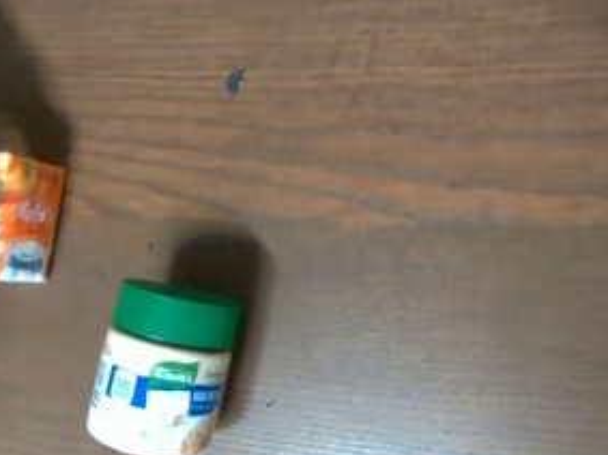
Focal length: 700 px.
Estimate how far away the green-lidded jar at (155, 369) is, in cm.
35.6
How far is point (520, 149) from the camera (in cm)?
36.8
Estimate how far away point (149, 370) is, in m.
0.35
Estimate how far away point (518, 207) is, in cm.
36.6
